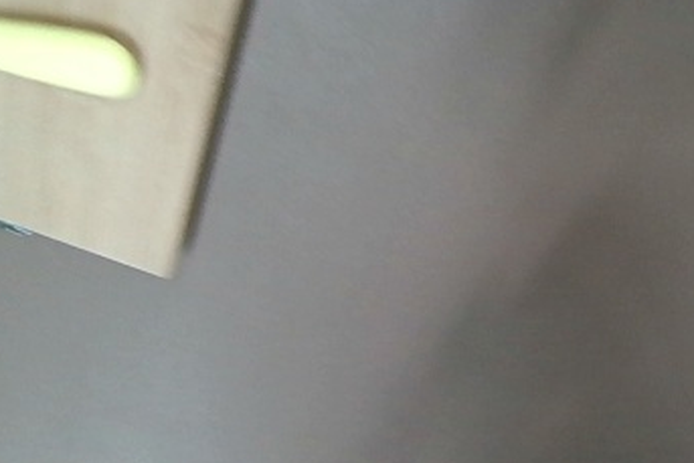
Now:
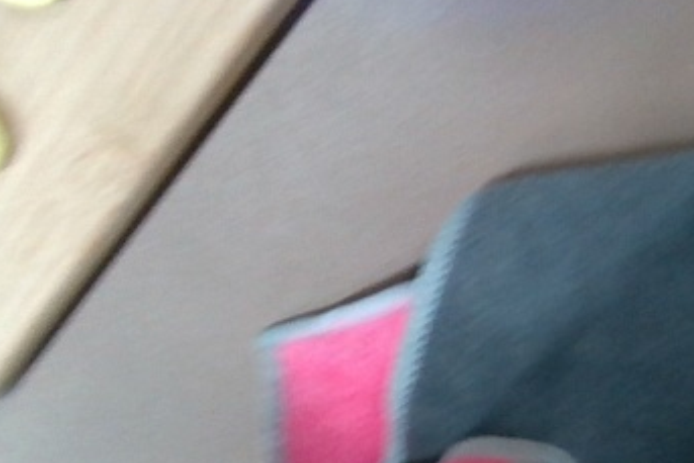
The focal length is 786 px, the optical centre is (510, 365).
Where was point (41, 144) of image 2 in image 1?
[156, 53]
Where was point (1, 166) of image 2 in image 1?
[139, 78]
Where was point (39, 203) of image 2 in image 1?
[168, 94]
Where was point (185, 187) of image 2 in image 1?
[248, 51]
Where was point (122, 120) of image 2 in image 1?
[197, 17]
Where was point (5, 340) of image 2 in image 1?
[179, 199]
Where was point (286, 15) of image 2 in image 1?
out of view
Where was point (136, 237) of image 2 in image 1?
[231, 99]
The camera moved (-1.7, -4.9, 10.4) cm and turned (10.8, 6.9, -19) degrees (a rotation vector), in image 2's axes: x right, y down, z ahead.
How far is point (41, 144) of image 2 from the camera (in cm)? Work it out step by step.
Same point in image 1: (156, 53)
Lens distortion: small
Without the rotation = (156, 53) rotated by (-10.8, -6.9, 19) degrees = (164, 91)
Disparity in x = 164 - 41 = 123 px
Pixels from centre = 164 - 510 = -346 px
Depth = (focal length * move right - pixels from centre * move ahead) / disparity = (786 * (-1.7) - (-346) * 10.4) / 123 = (-1336.2 - (-3598.4)) / 123 = 2262.2 / 123 = 18.4 cm
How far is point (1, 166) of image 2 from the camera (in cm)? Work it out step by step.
Same point in image 1: (139, 78)
Lens distortion: too large to triangulate
Estimated depth: about 18.3 cm
